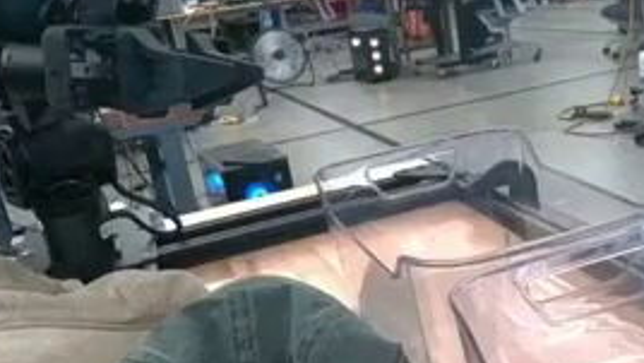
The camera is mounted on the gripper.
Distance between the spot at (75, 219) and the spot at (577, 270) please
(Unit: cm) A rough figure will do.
47 centimeters
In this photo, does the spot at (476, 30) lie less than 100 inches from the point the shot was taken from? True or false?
false
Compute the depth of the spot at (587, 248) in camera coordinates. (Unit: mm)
395 millimeters
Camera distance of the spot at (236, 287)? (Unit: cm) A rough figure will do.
51 centimeters
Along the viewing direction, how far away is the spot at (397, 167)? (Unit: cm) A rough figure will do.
91 centimeters
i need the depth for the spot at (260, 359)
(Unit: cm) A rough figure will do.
47 centimeters
